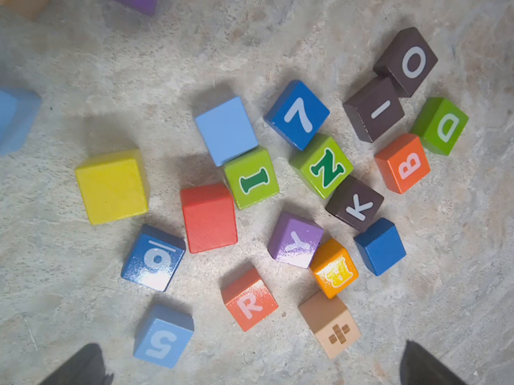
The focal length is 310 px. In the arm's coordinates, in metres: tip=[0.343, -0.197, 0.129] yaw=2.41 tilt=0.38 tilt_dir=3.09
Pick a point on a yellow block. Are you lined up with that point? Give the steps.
Yellow block: pixel (112, 180)
Spot straight below the gripper: (209, 237)
Gap right in the image ≈ -0.047 m
Gap up in the image ≈ 0.034 m
Image right, in the arm's axes = (cos(yaw), sin(yaw)) = (cos(2.41), sin(2.41)) = (-0.744, 0.668)
Image up, in the arm's axes = (-sin(yaw), cos(yaw)) = (-0.668, -0.744)
Move = gap right · image right + gap up · image up = -0.047 · (-0.744, 0.668) + 0.034 · (-0.668, -0.744) = (0.012, -0.057) m
Target = tip + move = (0.343, -0.197) + (0.012, -0.057) = (0.355, -0.254) m
Length of the move = √(0.012² + (-0.057)²) = 0.058 m
Lined up (within 0.02 m)? 0.058 ≥ 0.02, so no
